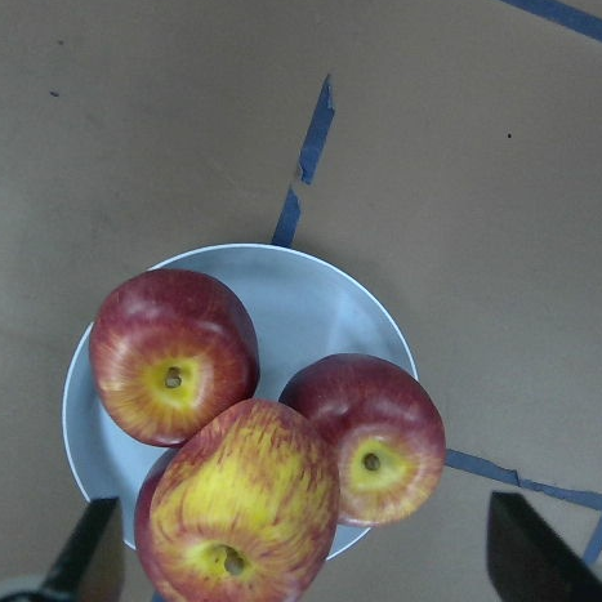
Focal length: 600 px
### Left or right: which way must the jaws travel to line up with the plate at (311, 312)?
right

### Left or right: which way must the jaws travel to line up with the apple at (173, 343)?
left

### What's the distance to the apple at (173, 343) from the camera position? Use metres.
0.243 m

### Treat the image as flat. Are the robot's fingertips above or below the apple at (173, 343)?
below

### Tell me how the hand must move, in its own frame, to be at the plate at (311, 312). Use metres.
0.015 m right / 0.032 m up / 0.157 m forward

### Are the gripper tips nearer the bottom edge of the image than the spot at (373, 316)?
yes

